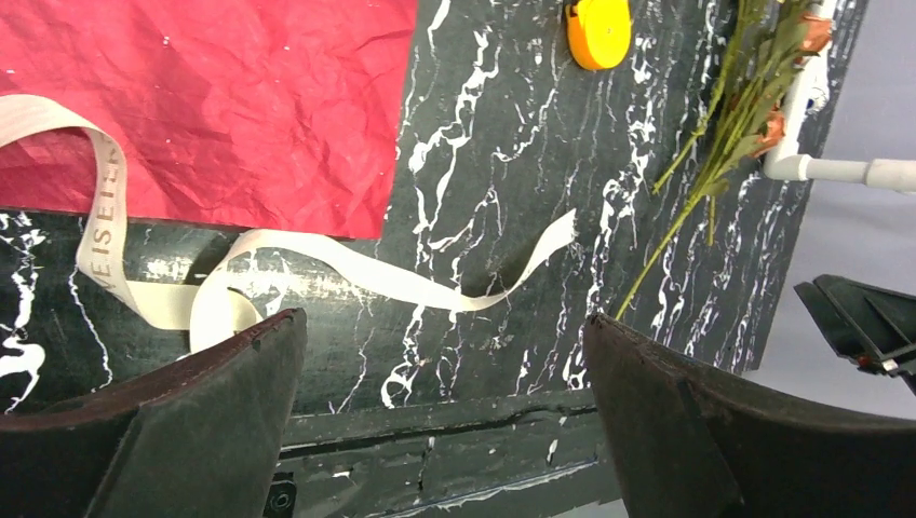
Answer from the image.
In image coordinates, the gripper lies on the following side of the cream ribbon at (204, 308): right.
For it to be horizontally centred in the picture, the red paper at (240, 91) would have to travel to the right.
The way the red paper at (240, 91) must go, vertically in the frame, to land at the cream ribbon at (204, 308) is down.
